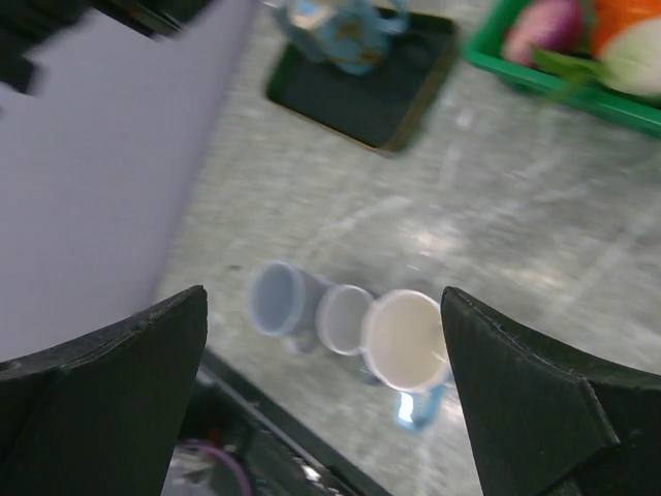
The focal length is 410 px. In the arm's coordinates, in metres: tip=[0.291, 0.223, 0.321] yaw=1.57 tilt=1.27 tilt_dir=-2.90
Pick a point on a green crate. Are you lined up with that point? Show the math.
Green crate: at (611, 105)
Spot straight below the gripper: (537, 345)
Offset right in the image ~ 0.098 m
Offset up in the image ~ 0.179 m
Image right, in the arm's axes = (cos(yaw), sin(yaw)) = (cos(1.57), sin(1.57)) = (0.001, 1.000)
Image up, in the arm's axes = (-sin(yaw), cos(yaw)) = (-1.000, 0.001)
Move = offset right * image right + offset up * image up = 0.098 * (0.001, 1.000) + 0.179 * (-1.000, 0.001) = (-0.179, 0.098) m
Target = tip + move = (0.291, 0.223) + (-0.179, 0.098) = (0.112, 0.321) m
Length of the move = sqrt((-0.179)**2 + 0.098**2) = 0.204 m
Lined up (within 0.02 m)? 0.204 >= 0.02, so no
